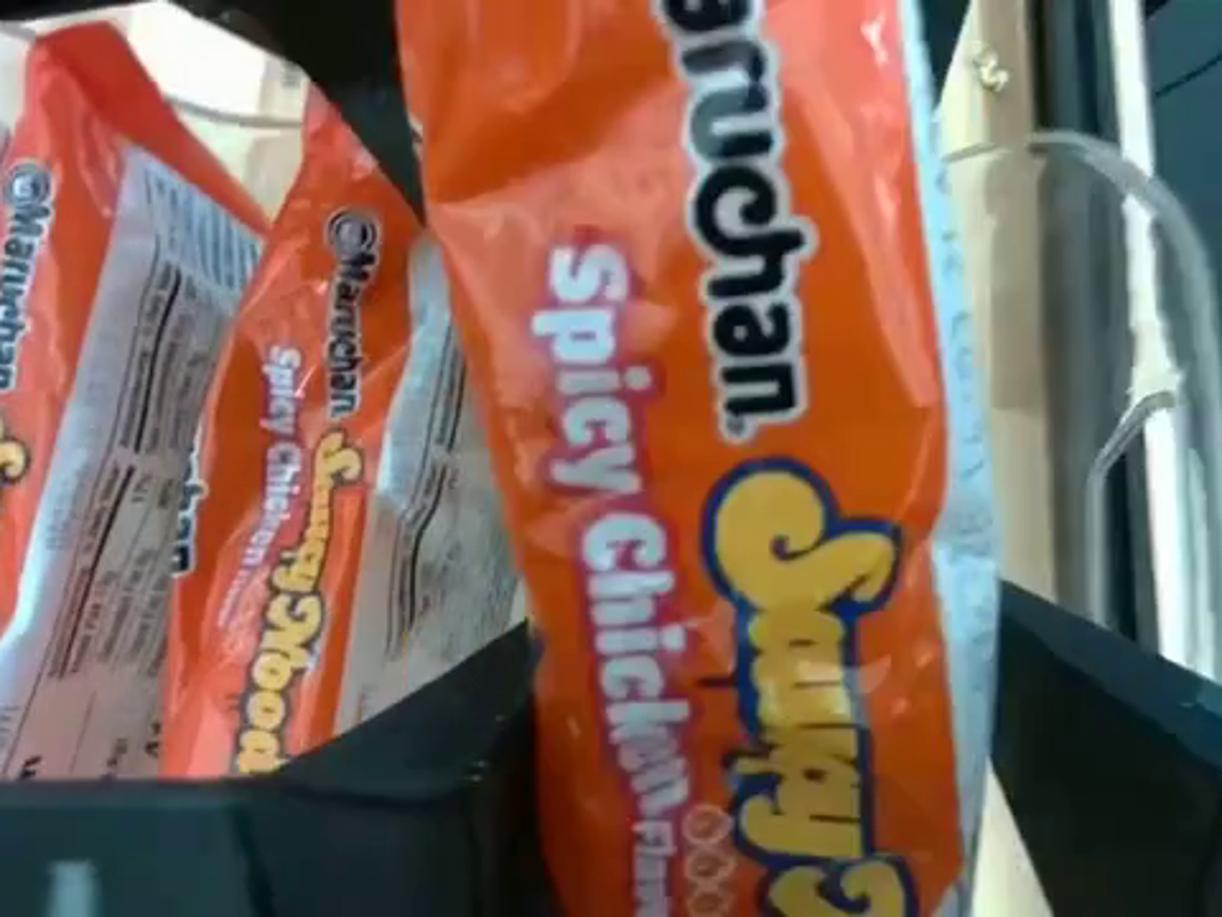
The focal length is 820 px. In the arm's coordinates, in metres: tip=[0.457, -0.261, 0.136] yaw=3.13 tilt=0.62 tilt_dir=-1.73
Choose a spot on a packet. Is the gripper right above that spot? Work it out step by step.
Packet: pixel (729, 459)
Spot straight below the gripper: (800, 603)
Error right in the image: about -0.014 m
Error up in the image: about 0.008 m
Image right, in the arm's axes = (cos(yaw), sin(yaw)) = (cos(3.13), sin(3.13)) = (-1.000, 0.012)
Image up, in the arm's axes = (-sin(yaw), cos(yaw)) = (-0.012, -1.000)
Move = error right * image right + error up * image up = -0.014 * (-1.000, 0.012) + 0.008 * (-0.012, -1.000) = (0.014, -0.008) m
Goal = tip + move = (0.457, -0.261) + (0.014, -0.008) = (0.471, -0.269) m
Distance to move = sqrt(0.014^2 + (-0.008)^2) = 0.016 m
Lined up (within 0.02 m)? 0.016 < 0.02, so yes
